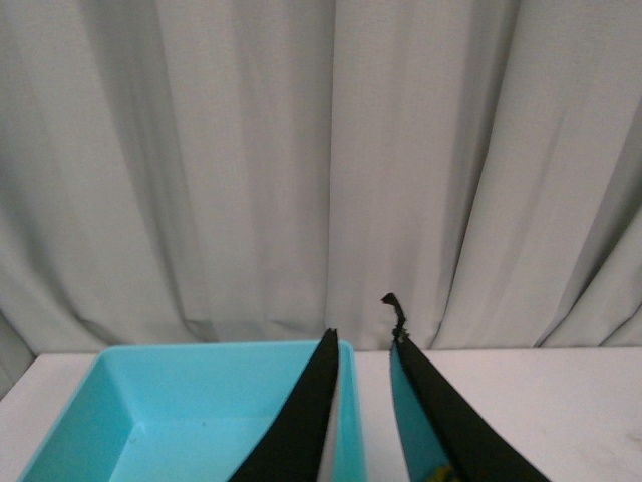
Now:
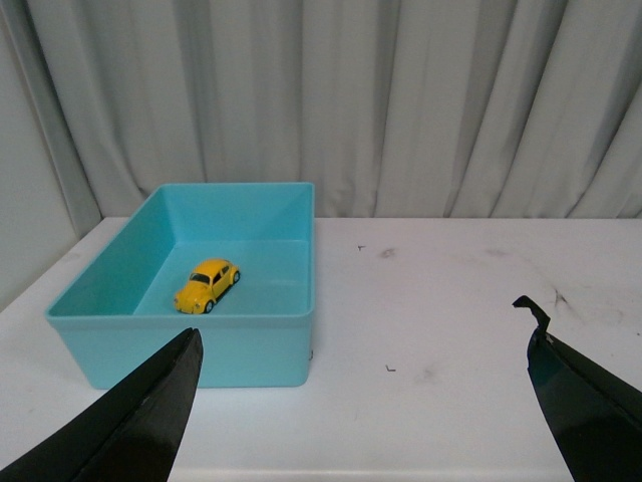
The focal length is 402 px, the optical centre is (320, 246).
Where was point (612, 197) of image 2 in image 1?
out of view
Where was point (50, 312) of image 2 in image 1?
out of view
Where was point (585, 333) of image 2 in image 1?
out of view
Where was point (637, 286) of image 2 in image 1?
out of view
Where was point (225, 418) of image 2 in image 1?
out of view
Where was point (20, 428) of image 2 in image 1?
out of view
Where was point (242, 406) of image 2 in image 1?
out of view
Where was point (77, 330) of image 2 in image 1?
out of view
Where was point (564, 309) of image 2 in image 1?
out of view
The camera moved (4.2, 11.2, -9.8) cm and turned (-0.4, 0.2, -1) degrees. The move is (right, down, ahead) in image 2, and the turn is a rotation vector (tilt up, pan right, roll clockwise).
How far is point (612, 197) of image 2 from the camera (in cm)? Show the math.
In image 1: out of view, so can't triangulate
Depth by eye ≈ 67.3 cm
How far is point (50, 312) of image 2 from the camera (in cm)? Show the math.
In image 1: out of view, so can't triangulate
Depth by eye ≈ 35.2 cm
